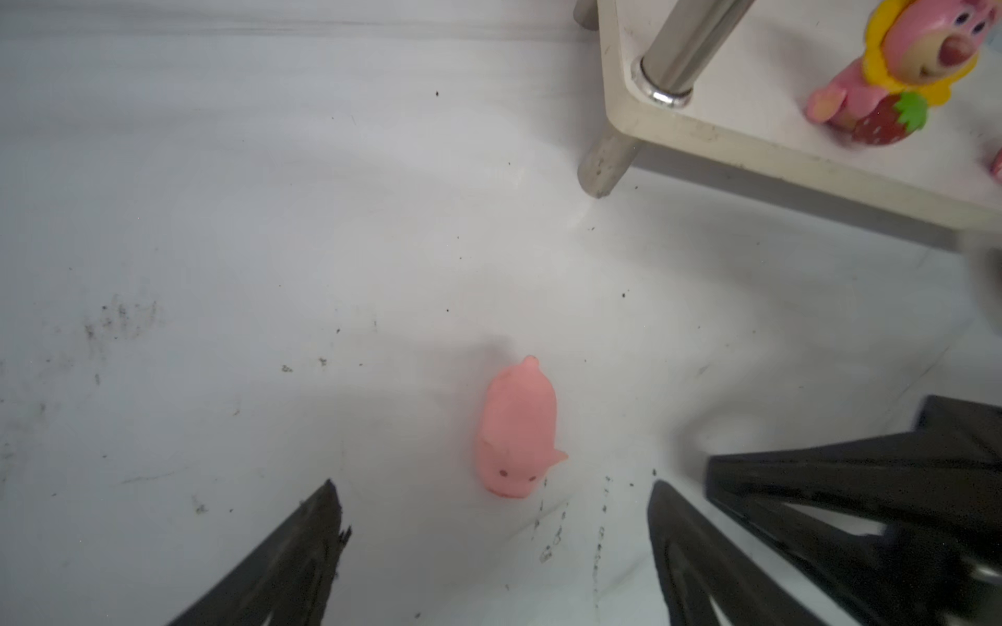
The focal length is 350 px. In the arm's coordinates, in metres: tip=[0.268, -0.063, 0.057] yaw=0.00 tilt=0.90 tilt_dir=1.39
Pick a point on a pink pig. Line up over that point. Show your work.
Pink pig: pixel (516, 453)
Where the gripper would land: (463, 495)
Gap right in the image ≈ 0.015 m
Gap up in the image ≈ 0.014 m
Image right, in the arm's axes = (cos(yaw), sin(yaw)) = (cos(0.00), sin(0.00)) = (1.000, 0.000)
Image up, in the arm's axes = (-sin(yaw), cos(yaw)) = (0.000, 1.000)
Move = gap right · image right + gap up · image up = 0.015 · (1.000, 0.000) + 0.014 · (0.000, 1.000) = (0.015, 0.014) m
Target = tip + move = (0.268, -0.063) + (0.015, 0.014) = (0.283, -0.049) m
Distance to move = √(0.015² + 0.014²) = 0.021 m
Already lined up (within 0.02 m)? 0.021 ≥ 0.02, so no
